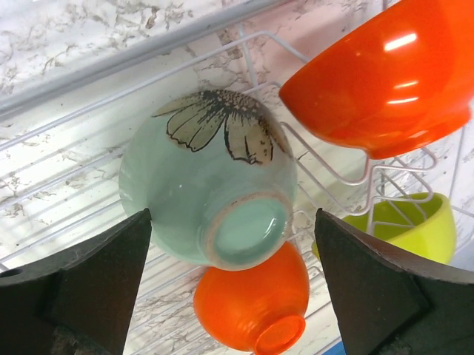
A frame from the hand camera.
Operator: If you kept only the pixel columns with index above width / 2, would the part of the lime-green bowl at pixel (x=430, y=239) still be visible?
Robot: Yes
Operator: Sliding the camera sideways to centre the orange-outside bowl at pixel (x=389, y=90), which way should it move, left or right?
Robot: Right
